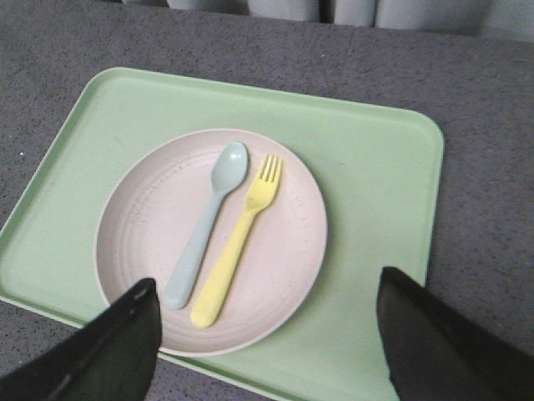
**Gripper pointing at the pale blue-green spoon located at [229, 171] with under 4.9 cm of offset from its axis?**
No.

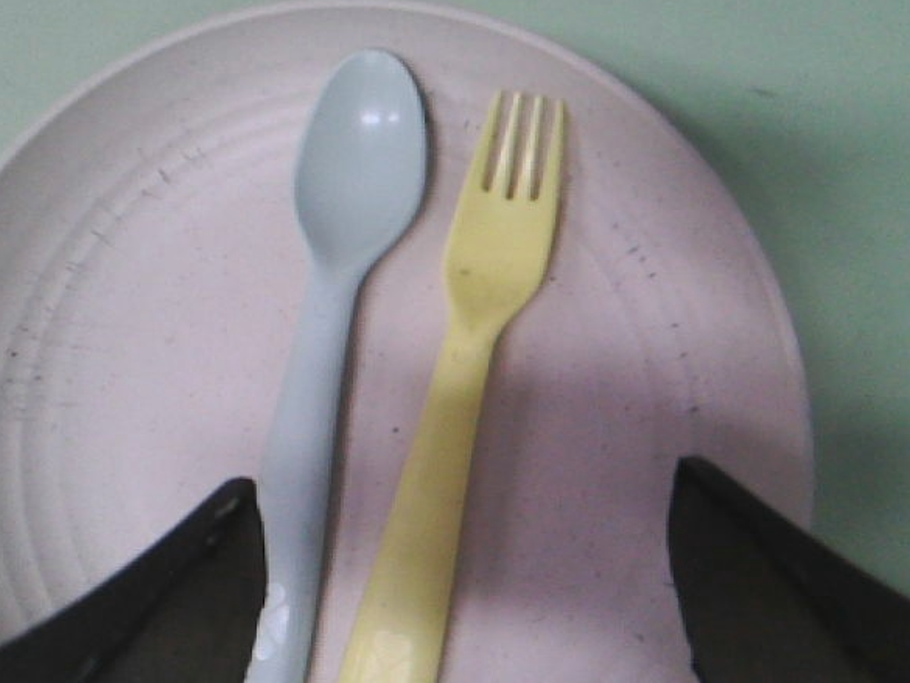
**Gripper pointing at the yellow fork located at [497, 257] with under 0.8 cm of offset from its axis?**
No.

